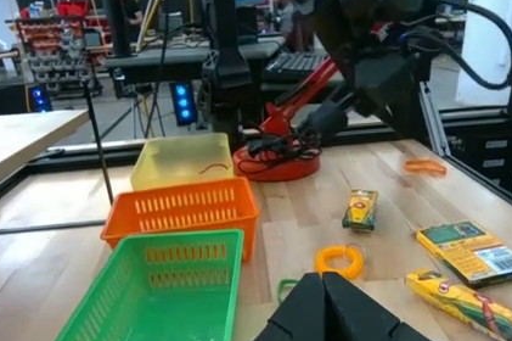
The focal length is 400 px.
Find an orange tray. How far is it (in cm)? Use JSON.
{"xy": [214, 203], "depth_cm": 48.0}
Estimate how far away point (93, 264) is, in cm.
43.0
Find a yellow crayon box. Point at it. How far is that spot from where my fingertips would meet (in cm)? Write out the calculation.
Where the fingertips would meet: pixel (323, 287), depth ≈ 11.0 cm
Yellow crayon box: pixel (493, 318), depth ≈ 29.4 cm
Ahead = object depth - fingertip depth = 29.4 - 11.0 = 18.4 cm
Right of the fingertips ≈ 14.5 cm
Down from the fingertips ≈ 5.6 cm
Straight-line distance = sqrt(ahead^2 + right^2 + down^2) = sqrt(18.4^2 + 14.5^2 + 5.6^2) = 24.1 cm
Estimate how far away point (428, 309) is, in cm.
33.6
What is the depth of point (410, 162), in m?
0.652
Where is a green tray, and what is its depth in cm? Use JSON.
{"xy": [152, 318], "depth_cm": 34.5}
